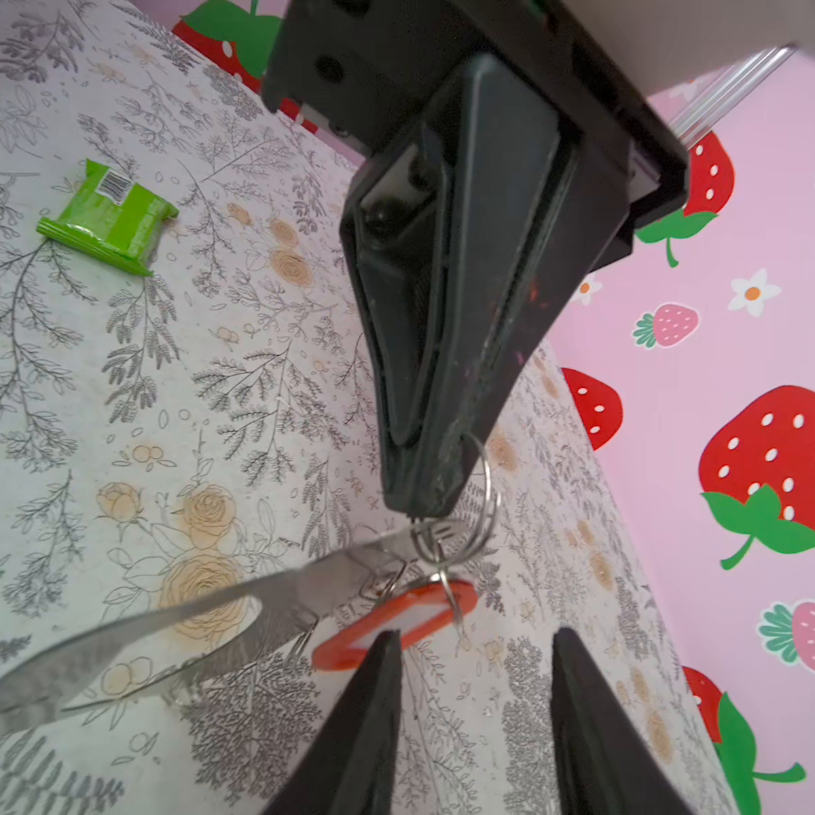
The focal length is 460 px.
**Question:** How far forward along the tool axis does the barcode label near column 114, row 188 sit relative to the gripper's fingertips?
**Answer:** about 25.3 centimeters

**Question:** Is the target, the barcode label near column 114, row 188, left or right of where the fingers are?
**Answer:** left

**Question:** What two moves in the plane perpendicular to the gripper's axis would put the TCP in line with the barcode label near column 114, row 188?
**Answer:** left: 22.4 centimeters and up: 6.8 centimeters

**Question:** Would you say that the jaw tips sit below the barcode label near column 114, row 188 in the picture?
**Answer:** yes

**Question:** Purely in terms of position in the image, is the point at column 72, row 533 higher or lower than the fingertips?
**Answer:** higher

